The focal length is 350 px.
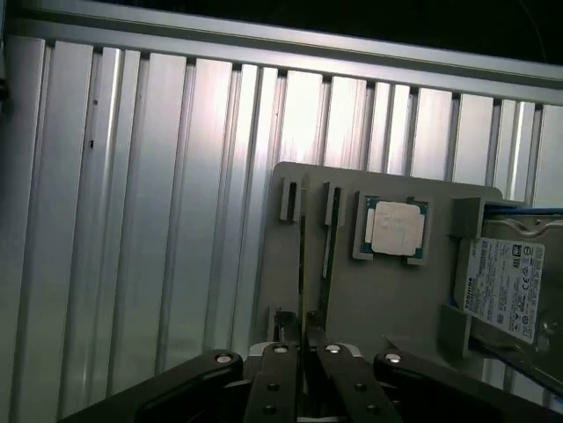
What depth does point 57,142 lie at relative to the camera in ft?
0.958

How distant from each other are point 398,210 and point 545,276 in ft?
0.360

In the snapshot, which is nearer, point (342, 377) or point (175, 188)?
point (342, 377)

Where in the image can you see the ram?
(303,256)

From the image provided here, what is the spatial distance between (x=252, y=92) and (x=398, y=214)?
163mm

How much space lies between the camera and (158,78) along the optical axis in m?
0.296

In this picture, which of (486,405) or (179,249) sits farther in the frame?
(179,249)

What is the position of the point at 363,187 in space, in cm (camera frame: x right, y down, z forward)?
(7.2, -2.5, 30.0)

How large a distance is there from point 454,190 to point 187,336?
265mm

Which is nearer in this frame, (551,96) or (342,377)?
(342,377)

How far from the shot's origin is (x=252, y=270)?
0.300 metres

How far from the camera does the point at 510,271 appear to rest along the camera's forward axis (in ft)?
0.765

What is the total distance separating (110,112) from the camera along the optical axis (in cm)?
29.4

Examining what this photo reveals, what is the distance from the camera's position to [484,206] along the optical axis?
0.890ft

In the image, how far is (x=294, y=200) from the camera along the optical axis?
295 millimetres

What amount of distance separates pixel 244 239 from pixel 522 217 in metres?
0.208

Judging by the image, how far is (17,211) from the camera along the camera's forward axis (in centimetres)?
28.8

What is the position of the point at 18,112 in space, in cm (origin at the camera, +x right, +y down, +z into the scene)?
(-22.2, -8.7, 29.0)
